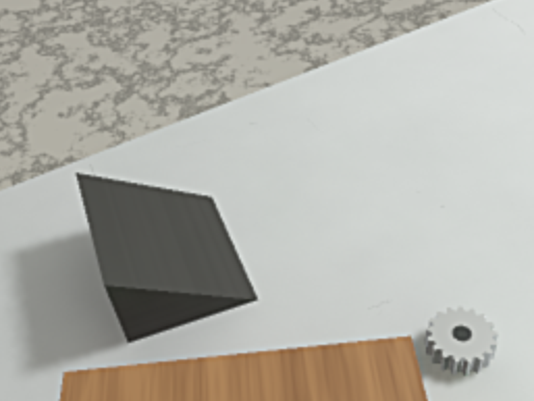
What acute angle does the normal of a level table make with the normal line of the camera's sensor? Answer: about 46°
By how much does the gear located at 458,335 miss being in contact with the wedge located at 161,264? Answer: about 0.066 m
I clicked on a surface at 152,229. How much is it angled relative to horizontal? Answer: about 34°
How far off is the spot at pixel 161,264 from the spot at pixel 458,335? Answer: about 0.114 m
